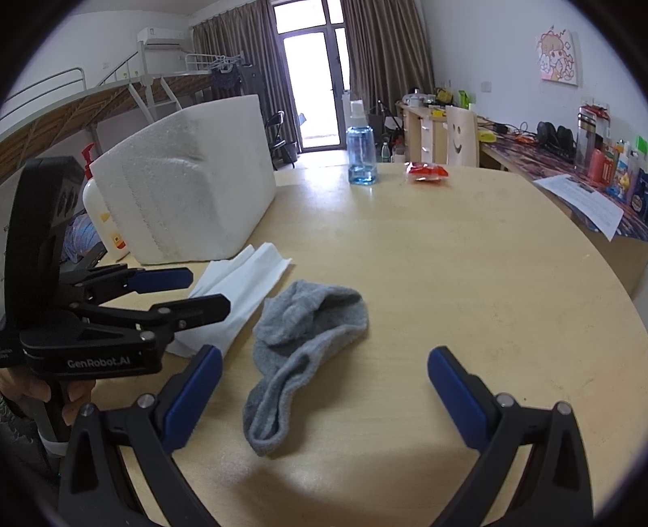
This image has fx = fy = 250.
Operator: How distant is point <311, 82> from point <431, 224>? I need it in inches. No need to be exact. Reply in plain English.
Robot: Around 146 inches, point to point.
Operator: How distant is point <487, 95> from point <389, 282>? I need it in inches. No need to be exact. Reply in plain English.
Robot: Around 80 inches, point to point.
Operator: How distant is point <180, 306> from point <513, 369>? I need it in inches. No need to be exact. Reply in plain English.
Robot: Around 8 inches, point to point.
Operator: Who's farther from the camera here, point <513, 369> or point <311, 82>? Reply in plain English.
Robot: Point <311, 82> is deeper.
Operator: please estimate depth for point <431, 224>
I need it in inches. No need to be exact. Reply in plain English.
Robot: Roughly 10 inches.
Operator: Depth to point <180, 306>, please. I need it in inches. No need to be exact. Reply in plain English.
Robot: It's about 5 inches away.
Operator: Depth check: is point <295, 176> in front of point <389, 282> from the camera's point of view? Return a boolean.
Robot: false
